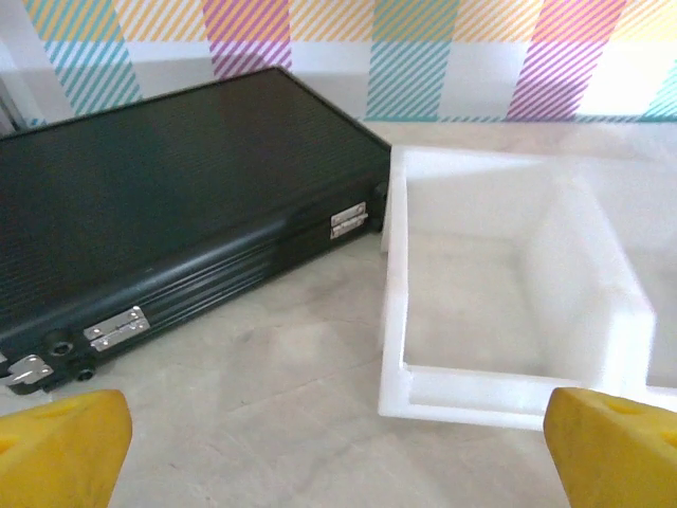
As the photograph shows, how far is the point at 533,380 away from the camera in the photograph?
215 mm

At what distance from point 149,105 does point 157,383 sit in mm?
237

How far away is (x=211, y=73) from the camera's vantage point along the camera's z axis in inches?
18.10

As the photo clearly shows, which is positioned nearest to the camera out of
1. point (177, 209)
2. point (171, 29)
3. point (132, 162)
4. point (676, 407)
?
point (676, 407)

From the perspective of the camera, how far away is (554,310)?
0.880 feet

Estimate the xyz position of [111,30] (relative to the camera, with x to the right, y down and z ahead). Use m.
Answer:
(-0.228, -0.233, 0.424)

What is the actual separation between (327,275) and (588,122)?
0.43m

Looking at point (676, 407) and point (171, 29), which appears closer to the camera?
point (676, 407)

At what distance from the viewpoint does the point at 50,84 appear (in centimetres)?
46.0

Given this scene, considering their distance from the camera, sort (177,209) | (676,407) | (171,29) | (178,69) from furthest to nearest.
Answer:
(178,69)
(171,29)
(177,209)
(676,407)

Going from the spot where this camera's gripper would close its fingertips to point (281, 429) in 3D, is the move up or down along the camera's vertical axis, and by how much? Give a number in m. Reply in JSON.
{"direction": "down", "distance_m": 0.066}

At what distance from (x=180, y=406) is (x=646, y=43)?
1.920ft

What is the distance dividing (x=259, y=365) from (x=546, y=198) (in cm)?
23.0

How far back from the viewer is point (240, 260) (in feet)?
0.89

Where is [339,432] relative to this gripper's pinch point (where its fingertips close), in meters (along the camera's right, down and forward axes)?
(0.003, 0.067, 0.147)

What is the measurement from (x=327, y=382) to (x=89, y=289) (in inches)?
5.79

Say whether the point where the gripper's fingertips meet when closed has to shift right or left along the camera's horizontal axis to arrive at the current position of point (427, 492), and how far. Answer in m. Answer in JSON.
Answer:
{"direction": "right", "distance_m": 0.050}

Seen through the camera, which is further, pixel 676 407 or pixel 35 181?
pixel 35 181

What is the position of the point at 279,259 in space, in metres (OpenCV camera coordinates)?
(-0.037, 0.003, 0.295)

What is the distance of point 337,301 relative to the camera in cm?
30.4

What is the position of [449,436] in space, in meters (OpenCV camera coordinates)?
(0.067, 0.105, 0.239)

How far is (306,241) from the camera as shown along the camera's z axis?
300 millimetres

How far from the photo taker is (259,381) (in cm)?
26.0

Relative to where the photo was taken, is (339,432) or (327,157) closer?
(339,432)

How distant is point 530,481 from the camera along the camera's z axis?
0.22 metres

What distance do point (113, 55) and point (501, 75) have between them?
1.417ft

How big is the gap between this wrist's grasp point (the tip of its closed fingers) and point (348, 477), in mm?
155
